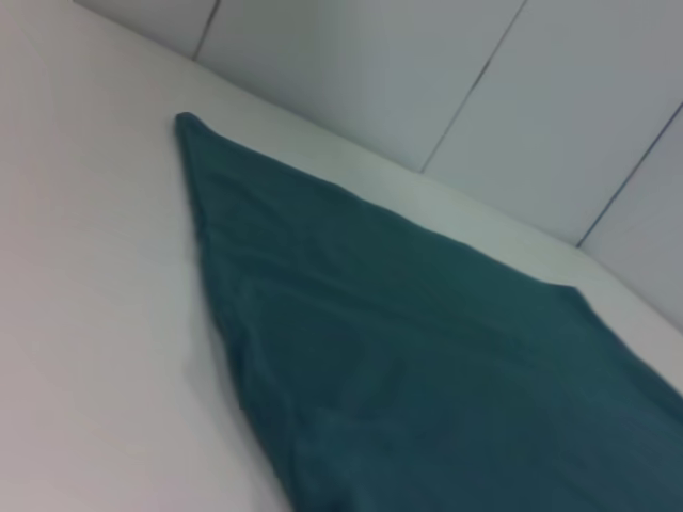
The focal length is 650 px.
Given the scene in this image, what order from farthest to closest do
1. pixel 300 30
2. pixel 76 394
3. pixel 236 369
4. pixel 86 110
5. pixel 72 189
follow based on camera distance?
1. pixel 300 30
2. pixel 86 110
3. pixel 72 189
4. pixel 236 369
5. pixel 76 394

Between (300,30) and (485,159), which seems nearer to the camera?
(300,30)

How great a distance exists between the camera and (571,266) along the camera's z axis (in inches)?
40.59

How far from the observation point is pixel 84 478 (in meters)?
0.218

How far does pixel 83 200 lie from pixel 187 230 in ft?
0.213

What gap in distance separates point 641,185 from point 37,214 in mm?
1092

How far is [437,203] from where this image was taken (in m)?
0.917

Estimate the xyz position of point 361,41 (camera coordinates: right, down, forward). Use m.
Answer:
(0.038, -0.315, 0.936)

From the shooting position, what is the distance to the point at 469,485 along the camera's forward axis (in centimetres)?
32.3

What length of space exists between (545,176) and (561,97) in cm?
13.8

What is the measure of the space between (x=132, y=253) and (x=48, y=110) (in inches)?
7.19

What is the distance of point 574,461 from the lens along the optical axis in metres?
0.410

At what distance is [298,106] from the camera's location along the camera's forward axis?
37.59 inches

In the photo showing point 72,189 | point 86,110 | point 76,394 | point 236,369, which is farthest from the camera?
point 86,110

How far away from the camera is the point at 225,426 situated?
276mm

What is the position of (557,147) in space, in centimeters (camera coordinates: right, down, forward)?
(38.2, -19.4, 112.0)

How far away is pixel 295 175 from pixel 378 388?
1.095ft

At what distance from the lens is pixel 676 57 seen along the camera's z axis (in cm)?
109.4

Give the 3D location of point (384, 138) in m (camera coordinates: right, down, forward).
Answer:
(0.079, -0.193, 1.018)

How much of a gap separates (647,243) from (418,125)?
1.496ft

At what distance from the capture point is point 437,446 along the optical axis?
1.110ft

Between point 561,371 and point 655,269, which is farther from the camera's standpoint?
point 655,269
